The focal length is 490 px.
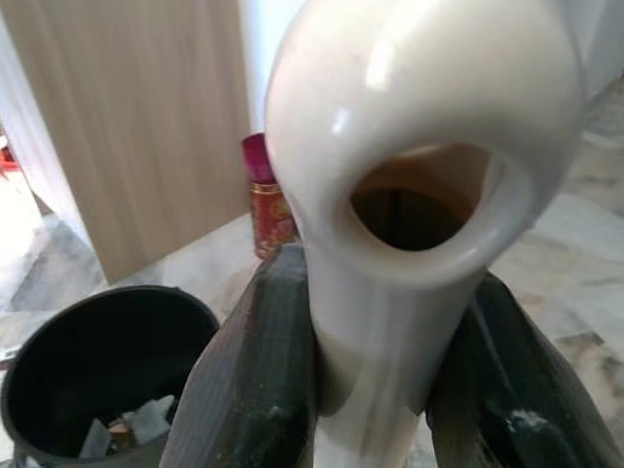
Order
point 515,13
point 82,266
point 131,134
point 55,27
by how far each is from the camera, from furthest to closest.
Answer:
1. point 82,266
2. point 131,134
3. point 55,27
4. point 515,13

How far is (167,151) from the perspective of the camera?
1081 mm

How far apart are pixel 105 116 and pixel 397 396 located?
0.998 meters

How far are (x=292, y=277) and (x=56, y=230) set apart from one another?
1.401 meters

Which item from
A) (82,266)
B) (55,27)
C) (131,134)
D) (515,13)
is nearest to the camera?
(515,13)

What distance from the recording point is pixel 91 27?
0.868 meters

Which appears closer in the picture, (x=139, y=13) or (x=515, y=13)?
(x=515, y=13)

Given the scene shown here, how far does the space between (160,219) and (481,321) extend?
1.151 meters

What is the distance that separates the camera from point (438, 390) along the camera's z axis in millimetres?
73

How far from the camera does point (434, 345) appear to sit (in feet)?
0.214

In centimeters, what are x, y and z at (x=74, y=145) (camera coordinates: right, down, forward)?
(-44.4, -16.5, 93.4)

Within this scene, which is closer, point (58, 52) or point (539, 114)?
point (539, 114)

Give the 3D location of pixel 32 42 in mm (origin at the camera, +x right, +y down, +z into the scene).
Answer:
(-461, -316, 826)

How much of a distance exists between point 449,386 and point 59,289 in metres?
1.228

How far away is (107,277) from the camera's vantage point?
3.692 ft

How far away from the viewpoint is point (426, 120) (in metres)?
0.058

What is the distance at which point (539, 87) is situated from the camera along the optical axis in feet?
0.194

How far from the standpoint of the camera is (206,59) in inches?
41.07

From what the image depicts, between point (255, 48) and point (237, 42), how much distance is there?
0.139 ft

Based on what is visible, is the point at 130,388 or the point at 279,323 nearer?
the point at 279,323

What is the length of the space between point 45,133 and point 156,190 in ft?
0.838

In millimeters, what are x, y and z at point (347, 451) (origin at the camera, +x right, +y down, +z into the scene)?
(7, 41, 92)

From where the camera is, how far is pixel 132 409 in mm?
870
